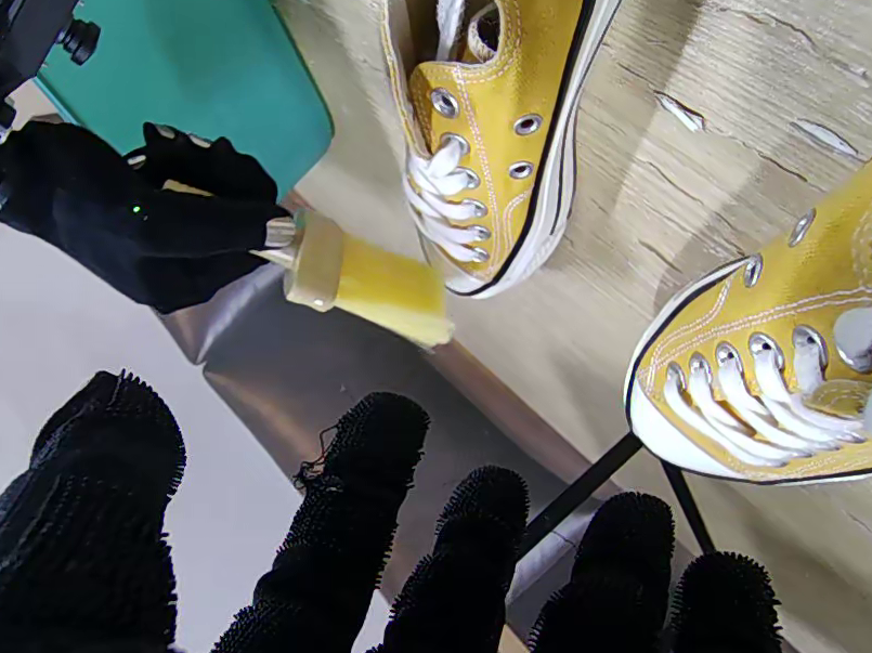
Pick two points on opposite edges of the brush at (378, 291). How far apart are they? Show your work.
Physical size ~ 8.5 cm
Edge pixels: (295, 252), (453, 327)
Size in pixels = sqrt((453 - 295)**2 + (327 - 252)**2) = 175 px
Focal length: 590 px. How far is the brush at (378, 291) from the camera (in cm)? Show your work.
Depth = focal length * physical size / size in pixels = 590 * 8.5 / 175 = 28.7 cm
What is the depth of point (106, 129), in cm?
35.8
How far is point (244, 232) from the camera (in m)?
0.258
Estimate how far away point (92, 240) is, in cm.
25.3
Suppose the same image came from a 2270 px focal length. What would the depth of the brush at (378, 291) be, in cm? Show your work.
Depth = focal length * physical size / size in pixels = 2270 * 8.5 / 175 = 110.3 cm
